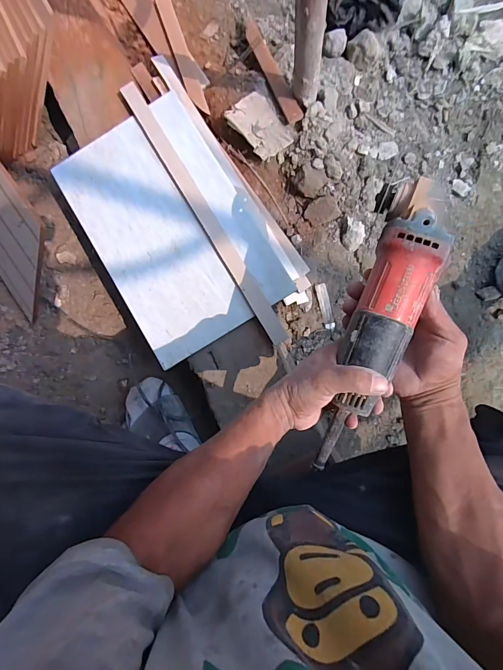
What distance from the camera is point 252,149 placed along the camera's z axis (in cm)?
61.7

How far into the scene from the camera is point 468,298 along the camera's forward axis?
61.9 centimetres

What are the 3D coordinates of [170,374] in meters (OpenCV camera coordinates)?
(-0.153, 0.075, 0.640)

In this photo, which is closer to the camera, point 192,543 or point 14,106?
point 192,543

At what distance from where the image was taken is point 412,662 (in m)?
0.172

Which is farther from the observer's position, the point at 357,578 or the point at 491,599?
the point at 491,599

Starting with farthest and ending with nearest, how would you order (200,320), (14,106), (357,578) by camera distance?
(14,106), (200,320), (357,578)

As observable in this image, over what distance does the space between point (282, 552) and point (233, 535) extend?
0.230ft

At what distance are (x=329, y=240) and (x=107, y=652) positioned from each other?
613 mm

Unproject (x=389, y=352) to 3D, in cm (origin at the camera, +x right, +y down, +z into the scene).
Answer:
(13.5, 1.7, 33.3)

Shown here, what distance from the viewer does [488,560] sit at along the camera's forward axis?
0.907 feet

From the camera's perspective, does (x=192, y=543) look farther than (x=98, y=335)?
No

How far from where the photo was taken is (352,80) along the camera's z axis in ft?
2.142

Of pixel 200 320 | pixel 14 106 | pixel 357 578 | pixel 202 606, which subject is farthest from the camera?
pixel 14 106

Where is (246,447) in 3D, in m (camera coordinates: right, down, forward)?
(-0.004, 0.108, 0.325)

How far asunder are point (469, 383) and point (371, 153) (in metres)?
0.460

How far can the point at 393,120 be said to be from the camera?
0.659 metres

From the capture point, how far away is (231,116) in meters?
0.600

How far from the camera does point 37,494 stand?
0.281 m

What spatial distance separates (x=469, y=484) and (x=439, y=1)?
0.886 m

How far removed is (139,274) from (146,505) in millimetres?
378

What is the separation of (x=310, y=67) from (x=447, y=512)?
0.630 m

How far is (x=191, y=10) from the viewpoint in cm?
70.7
